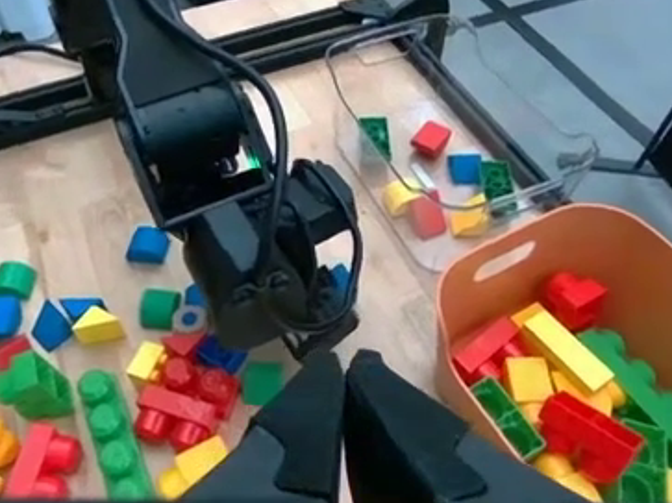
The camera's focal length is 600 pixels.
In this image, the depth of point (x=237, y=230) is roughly 13.4 inches.
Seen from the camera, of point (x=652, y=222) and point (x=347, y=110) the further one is point (x=652, y=222).
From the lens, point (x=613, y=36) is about 88.6 inches away.
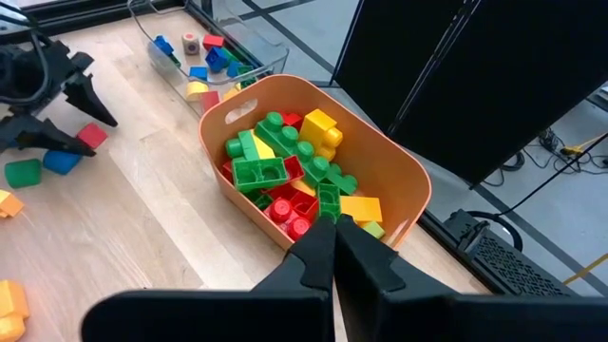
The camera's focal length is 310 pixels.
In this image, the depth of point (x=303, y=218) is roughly 14.9 inches.
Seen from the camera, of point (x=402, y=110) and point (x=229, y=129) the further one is point (x=402, y=110).
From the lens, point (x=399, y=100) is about 61.7 inches away.
